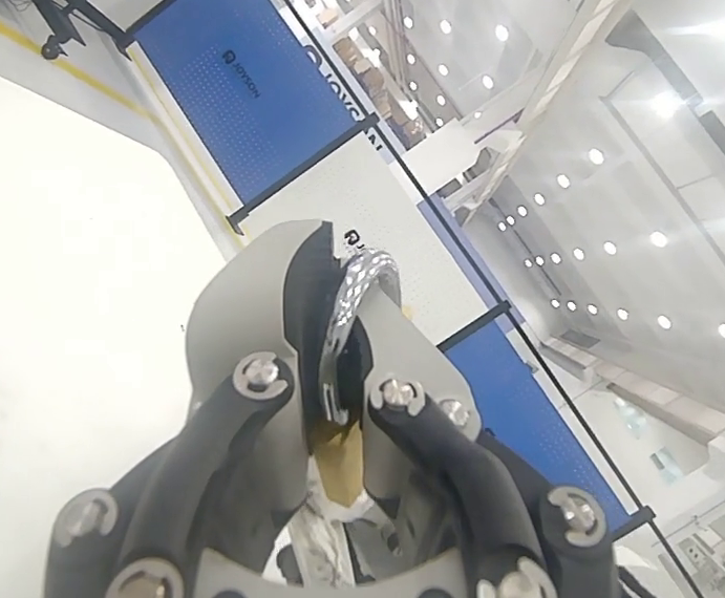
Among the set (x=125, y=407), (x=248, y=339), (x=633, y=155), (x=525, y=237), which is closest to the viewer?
(x=248, y=339)

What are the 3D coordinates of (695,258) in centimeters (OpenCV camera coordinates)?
(350.6, -42.2, 527.2)

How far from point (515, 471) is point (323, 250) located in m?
0.065

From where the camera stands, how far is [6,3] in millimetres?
2088

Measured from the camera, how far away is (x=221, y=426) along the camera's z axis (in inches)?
3.25

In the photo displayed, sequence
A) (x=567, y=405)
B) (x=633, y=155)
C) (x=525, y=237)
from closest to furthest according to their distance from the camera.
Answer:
(x=567, y=405) → (x=633, y=155) → (x=525, y=237)

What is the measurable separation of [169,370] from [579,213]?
6.804 meters

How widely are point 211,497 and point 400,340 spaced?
52 millimetres

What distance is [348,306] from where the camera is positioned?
114 millimetres

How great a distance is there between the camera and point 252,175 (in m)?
3.212

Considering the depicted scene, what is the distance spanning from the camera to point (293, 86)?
3148 millimetres

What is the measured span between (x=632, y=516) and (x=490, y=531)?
3.457m

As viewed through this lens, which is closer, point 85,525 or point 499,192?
point 85,525

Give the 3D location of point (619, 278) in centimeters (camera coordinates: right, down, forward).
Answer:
(330.1, -26.3, 647.6)

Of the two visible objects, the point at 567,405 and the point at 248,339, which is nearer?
the point at 248,339

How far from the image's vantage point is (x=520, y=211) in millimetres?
6803

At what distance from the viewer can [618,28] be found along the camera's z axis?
15.160ft

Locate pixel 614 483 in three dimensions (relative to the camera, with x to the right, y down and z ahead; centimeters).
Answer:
(145.7, 106.5, 296.0)

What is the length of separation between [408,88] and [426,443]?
22.349 feet

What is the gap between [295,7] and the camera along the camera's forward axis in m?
3.184

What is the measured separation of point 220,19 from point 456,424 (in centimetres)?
375.2

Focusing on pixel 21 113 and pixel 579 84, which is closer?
pixel 21 113

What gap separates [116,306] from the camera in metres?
0.404
